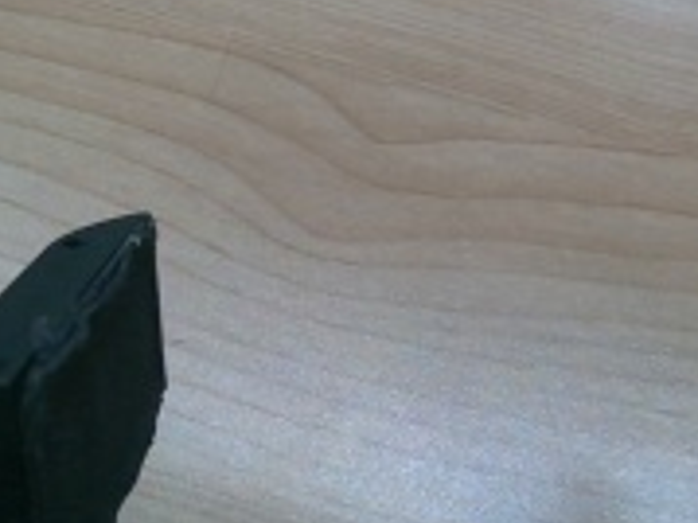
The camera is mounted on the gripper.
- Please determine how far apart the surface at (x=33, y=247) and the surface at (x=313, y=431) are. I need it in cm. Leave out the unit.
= 6.6
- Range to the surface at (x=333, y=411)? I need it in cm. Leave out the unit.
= 14.7
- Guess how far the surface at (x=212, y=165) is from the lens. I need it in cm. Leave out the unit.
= 17.3
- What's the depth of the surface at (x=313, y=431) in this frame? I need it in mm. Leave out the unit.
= 145
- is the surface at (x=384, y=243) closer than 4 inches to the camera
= no
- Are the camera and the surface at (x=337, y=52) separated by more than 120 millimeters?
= yes
